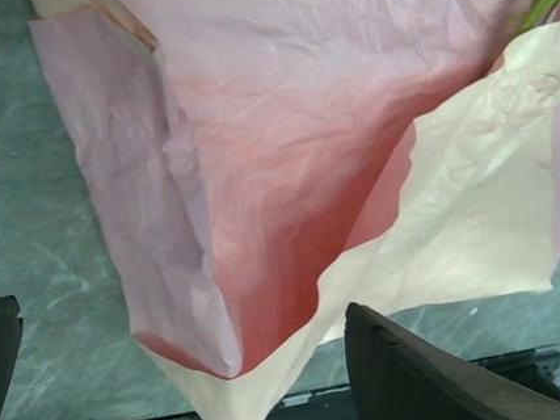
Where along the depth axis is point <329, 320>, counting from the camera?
0.288 meters
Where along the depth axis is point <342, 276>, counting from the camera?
0.280 meters
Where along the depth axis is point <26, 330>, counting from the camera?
0.283 meters
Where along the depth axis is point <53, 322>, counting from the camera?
0.290 meters
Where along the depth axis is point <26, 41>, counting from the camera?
0.215 meters
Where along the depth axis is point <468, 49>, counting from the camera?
0.356 meters
